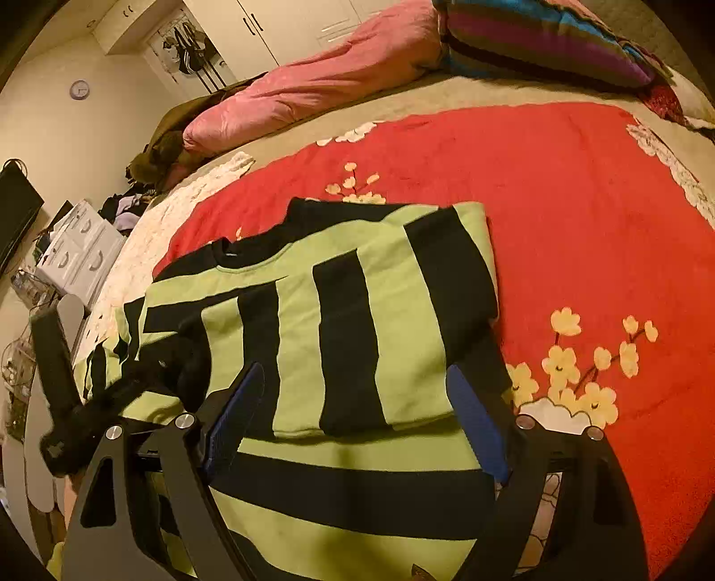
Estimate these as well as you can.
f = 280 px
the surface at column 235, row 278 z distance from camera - 29 cm
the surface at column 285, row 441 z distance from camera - 17 cm
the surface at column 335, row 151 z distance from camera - 37 cm
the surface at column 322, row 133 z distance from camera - 50 cm
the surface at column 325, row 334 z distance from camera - 21 cm
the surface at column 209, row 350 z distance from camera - 25 cm
